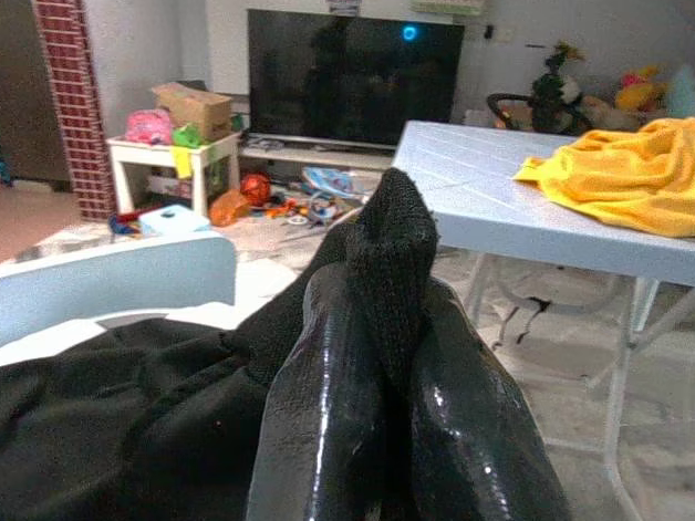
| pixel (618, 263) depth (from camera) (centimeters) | 51.8 |
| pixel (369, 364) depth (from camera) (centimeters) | 6.2 |
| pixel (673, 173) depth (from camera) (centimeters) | 54.8 |
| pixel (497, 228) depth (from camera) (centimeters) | 53.5 |
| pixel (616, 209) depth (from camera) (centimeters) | 54.6 |
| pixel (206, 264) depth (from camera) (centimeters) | 70.4 |
